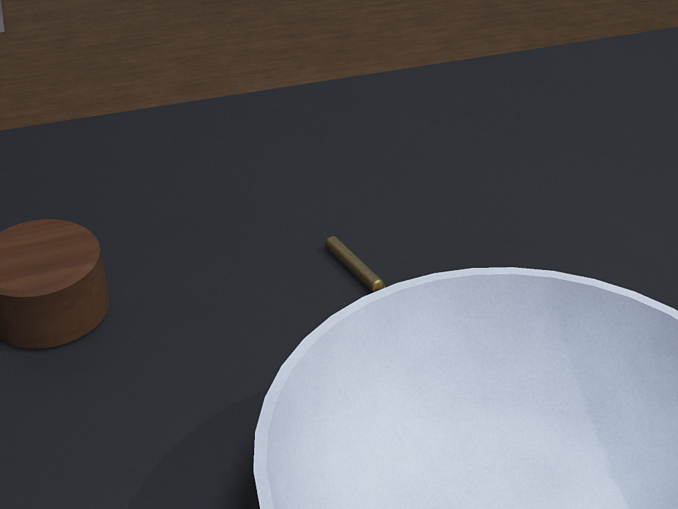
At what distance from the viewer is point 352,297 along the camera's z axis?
0.34 metres

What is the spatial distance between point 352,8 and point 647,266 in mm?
2036

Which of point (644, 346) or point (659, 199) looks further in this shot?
point (659, 199)

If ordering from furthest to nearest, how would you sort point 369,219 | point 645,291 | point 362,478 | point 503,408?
1. point 369,219
2. point 645,291
3. point 503,408
4. point 362,478

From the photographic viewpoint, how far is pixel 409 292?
282mm

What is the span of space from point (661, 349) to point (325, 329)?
0.09 metres

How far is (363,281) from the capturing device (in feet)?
1.13

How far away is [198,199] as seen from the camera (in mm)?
387

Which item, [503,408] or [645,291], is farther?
[645,291]

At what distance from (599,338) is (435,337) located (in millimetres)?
46

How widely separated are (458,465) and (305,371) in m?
0.05

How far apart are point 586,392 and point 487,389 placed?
0.03m

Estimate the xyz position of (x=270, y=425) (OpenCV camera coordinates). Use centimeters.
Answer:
(-1.6, 4.1, 24.2)

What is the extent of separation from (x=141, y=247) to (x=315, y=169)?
79 mm

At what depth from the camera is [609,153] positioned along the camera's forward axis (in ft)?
1.35

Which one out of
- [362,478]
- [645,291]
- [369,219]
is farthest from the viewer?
[369,219]

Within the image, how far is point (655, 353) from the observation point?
27.8 centimetres

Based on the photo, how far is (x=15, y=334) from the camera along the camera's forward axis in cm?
31.8

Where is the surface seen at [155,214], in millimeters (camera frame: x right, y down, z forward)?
(-68, -15, 379)

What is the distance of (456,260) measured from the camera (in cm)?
35.7

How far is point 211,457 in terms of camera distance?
288mm

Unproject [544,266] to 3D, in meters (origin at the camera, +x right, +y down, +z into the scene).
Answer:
(0.072, 0.004, 0.355)
